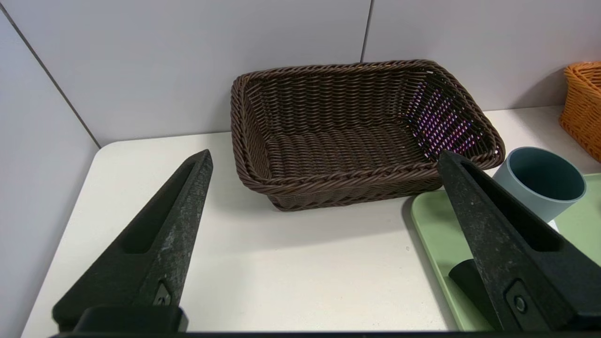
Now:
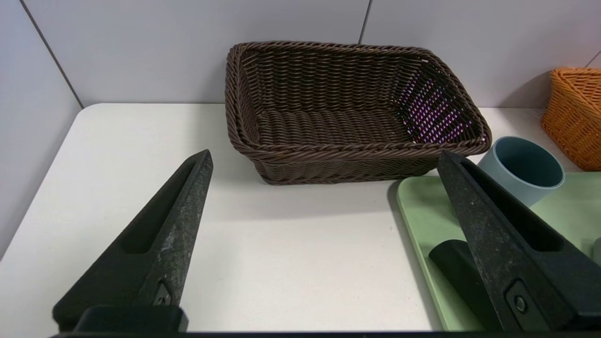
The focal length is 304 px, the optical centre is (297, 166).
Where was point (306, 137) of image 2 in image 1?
[316, 159]
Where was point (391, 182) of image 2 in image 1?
[405, 199]
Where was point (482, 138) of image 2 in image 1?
[495, 150]
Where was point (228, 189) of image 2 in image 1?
[241, 218]
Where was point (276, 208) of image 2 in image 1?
[290, 235]
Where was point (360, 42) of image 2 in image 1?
[362, 60]
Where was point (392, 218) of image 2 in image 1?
[408, 237]
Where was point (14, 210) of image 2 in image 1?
[43, 255]
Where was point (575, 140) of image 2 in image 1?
[597, 138]
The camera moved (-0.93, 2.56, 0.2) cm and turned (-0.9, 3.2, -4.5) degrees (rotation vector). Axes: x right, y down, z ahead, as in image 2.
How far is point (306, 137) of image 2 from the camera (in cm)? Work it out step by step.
Same point in image 1: (316, 159)
Lens distortion: small
Corrected for the turn = (316, 159) rotated by (0.9, -3.2, 4.5) degrees = (300, 155)
Shift in y = 155 − 137 = 18 px
Pixels from centre = 155 − 166 = -11 px
Depth = (focal length × move down − pixels from centre × move ahead) ÷ shift = (304 × 2.56 − (-11) × 0.2) ÷ 18 = (778.24 − (-2.2)) ÷ 18 = 780.44 ÷ 18 = 43.4 cm
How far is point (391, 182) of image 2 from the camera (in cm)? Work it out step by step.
Same point in image 1: (405, 199)
Lens distortion: small
Corrected for the turn = (405, 199) rotated by (0.9, -3.2, 4.5) degrees = (383, 201)
Shift in y = 201 − 182 = 19 px
Pixels from centre = 201 − 166 = 35 px
Depth = (focal length × move down − pixels from centre × move ahead) ÷ shift = (304 × 2.56 − 35 × 0.2) ÷ 19 = (778.24 − 7) ÷ 19 = 771.24 ÷ 19 = 40.6 cm
